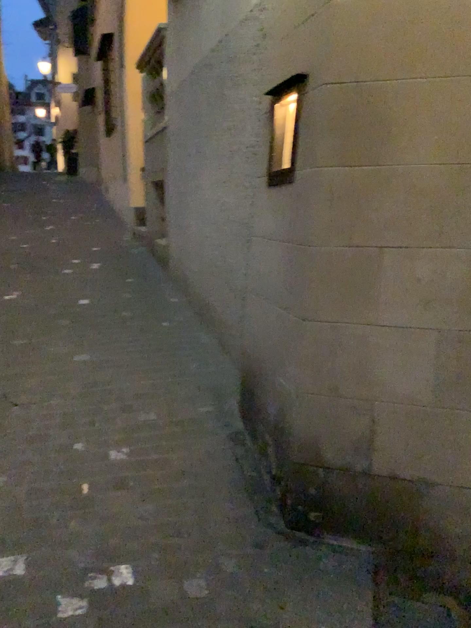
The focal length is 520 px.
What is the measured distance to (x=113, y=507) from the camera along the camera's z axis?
2215mm

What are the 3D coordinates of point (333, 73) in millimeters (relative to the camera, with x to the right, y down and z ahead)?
(381, -899, 2012)

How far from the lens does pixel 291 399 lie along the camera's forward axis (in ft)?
7.22

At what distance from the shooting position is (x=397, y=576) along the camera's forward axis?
2.10m

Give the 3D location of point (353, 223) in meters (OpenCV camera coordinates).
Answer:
(0.46, -0.32, 2.02)

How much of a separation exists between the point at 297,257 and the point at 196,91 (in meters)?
2.42

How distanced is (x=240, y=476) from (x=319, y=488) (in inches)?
18.2

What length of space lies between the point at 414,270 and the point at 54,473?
1.82 metres

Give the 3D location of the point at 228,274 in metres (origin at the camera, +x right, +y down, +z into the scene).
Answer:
(-0.04, -0.21, 3.46)

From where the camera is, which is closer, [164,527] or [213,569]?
[213,569]

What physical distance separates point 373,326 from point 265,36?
170 centimetres

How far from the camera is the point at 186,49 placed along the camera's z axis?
4316 millimetres

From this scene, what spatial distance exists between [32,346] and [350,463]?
8.50ft

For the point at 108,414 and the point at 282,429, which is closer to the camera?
the point at 282,429

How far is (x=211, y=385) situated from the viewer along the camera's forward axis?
3.31 metres

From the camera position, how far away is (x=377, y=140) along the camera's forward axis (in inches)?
77.0

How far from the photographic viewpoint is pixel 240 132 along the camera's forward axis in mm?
3121

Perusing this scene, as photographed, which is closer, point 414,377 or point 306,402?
point 414,377

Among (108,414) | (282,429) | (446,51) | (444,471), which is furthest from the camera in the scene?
(108,414)

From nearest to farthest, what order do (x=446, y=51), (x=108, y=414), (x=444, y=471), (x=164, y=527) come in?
1. (x=446, y=51)
2. (x=444, y=471)
3. (x=164, y=527)
4. (x=108, y=414)

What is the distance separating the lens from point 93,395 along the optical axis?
314 centimetres

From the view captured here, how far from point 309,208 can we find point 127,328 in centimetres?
247

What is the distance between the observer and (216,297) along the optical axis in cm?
385
